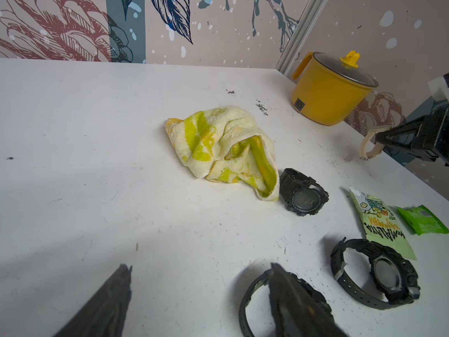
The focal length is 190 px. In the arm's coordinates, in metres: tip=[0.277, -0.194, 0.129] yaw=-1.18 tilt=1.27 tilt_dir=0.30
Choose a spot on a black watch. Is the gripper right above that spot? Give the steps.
Black watch: at (394, 276)
Going straight down, the gripper lands at: (166, 316)
Error right in the image ≈ 0.264 m
Error up in the image ≈ 0.039 m
Image right, in the arm's axes = (cos(yaw), sin(yaw)) = (cos(-1.18), sin(-1.18)) = (0.381, -0.925)
Image up, in the arm's axes = (-sin(yaw), cos(yaw)) = (0.925, 0.381)
Move = error right · image right + error up · image up = 0.264 · (0.381, -0.925) + 0.039 · (0.925, 0.381) = (0.137, -0.229) m
Target = tip + move = (0.277, -0.194) + (0.137, -0.229) = (0.414, -0.423) m
Distance to move = √(0.137² + (-0.229)²) = 0.267 m
Lined up (within 0.02 m)? 0.267 ≥ 0.02, so no
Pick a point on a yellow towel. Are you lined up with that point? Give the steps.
Yellow towel: at (220, 144)
Going straight down, the gripper lands at: (166, 316)
Error right in the image ≈ 0.056 m
Error up in the image ≈ 0.197 m
Image right, in the arm's axes = (cos(yaw), sin(yaw)) = (cos(-1.18), sin(-1.18)) = (0.381, -0.925)
Image up, in the arm's axes = (-sin(yaw), cos(yaw)) = (0.925, 0.381)
Move = error right · image right + error up · image up = 0.056 · (0.381, -0.925) + 0.197 · (0.925, 0.381) = (0.204, 0.023) m
Target = tip + move = (0.277, -0.194) + (0.204, 0.023) = (0.481, -0.171) m
Distance to move = √(0.204² + 0.023²) = 0.205 m
Lined up (within 0.02 m)? 0.205 ≥ 0.02, so no
